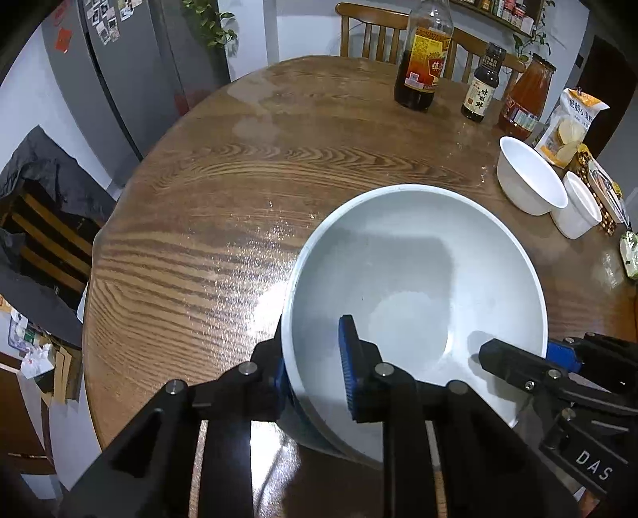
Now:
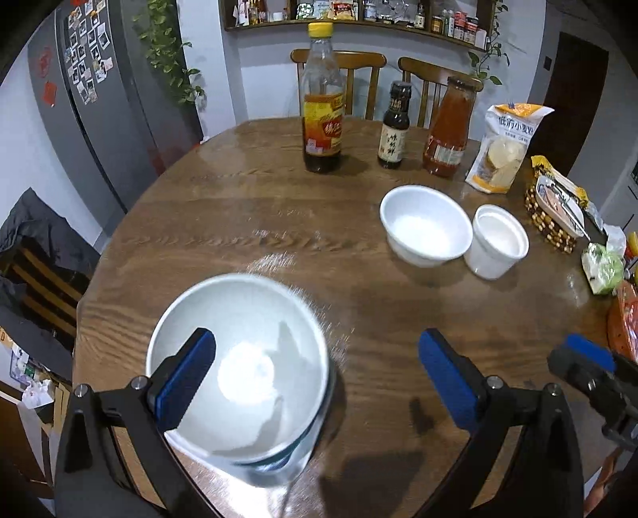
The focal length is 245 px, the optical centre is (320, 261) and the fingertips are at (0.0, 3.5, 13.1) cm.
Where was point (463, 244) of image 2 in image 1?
[563, 200]
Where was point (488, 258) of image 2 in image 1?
[577, 218]
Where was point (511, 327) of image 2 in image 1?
[583, 287]
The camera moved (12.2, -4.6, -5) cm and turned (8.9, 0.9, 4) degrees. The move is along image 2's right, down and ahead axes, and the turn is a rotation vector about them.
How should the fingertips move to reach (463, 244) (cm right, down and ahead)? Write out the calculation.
Same point in image 1: (563, 200)
Lens distortion: too large to triangulate
Depth ≈ 24.8 cm
Right of the camera ≈ 16.5 cm
Down from the camera ≈ -2.0 cm
Offset = (right, down, depth) − fingertips = (16.5, -2.0, 24.8) − (0.0, 3.5, 13.1) = (16.5, -5.5, 11.7) cm
Between the fingers? no
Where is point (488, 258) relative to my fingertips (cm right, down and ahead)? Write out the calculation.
Same point in image 1: (577, 218)
Lens distortion: too large to triangulate
Depth ≈ 23.6 cm
Right of the camera ≈ 19.5 cm
Down from the camera ≈ -0.3 cm
Offset = (right, down, depth) − fingertips = (19.5, -0.3, 23.6) − (0.0, 3.5, 13.1) = (19.5, -3.8, 10.5) cm
Between the fingers? no
